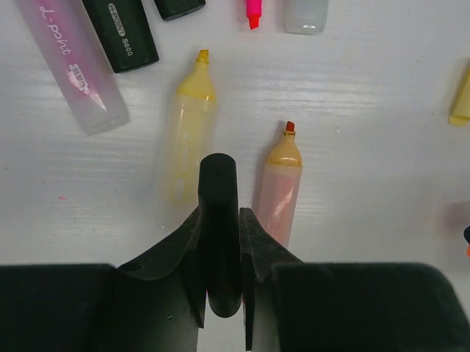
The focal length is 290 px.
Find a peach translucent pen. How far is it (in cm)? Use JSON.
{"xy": [283, 168], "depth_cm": 17.1}
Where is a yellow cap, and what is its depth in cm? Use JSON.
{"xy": [459, 117], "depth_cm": 19.4}
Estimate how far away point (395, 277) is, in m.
0.03
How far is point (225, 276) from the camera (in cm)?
11.3
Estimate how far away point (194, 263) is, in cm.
9.2
